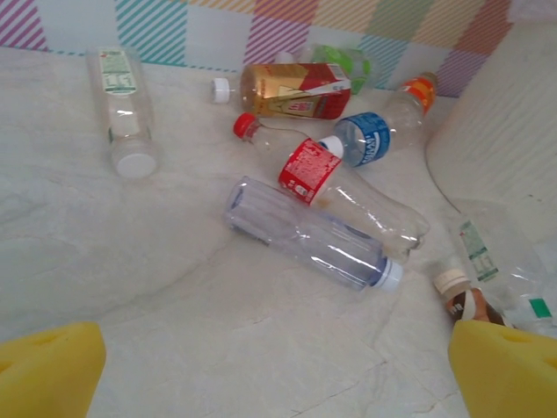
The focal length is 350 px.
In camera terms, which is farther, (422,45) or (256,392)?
(422,45)

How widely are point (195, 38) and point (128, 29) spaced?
8.7cm

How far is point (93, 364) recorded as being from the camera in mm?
87

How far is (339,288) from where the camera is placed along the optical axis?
353mm

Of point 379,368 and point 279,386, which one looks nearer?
point 279,386

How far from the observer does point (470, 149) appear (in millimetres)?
429

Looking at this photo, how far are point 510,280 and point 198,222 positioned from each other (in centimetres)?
33.2

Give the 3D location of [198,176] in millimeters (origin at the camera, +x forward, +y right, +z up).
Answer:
(385, -89, 36)

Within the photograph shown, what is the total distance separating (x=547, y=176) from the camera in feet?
1.23

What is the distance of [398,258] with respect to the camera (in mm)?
354

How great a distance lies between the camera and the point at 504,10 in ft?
1.80

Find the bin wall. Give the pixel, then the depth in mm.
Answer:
(502,130), 386 mm

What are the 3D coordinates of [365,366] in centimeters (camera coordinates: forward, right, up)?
(31.4, 8.0, -14.4)

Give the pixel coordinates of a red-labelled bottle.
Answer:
(307,170)

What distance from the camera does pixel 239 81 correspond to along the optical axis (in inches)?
18.75

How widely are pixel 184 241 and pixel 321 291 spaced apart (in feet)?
0.47

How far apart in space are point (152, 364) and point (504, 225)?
15.76 inches

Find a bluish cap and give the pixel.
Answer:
[390, 277]

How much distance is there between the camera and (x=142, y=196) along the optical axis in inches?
13.84

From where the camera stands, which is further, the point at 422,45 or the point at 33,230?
the point at 422,45
